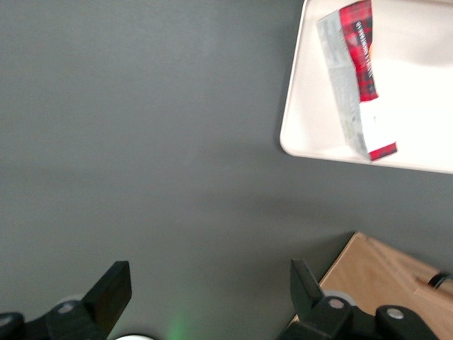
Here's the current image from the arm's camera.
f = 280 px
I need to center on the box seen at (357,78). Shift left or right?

right

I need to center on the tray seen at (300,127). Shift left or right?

right

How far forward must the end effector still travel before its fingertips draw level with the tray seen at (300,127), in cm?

approx. 33.4 cm

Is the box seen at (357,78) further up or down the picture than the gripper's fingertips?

up

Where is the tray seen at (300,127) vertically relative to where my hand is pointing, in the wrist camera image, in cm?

up: 7.8 cm

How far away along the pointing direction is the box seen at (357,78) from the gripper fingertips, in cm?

approx. 22.0 cm

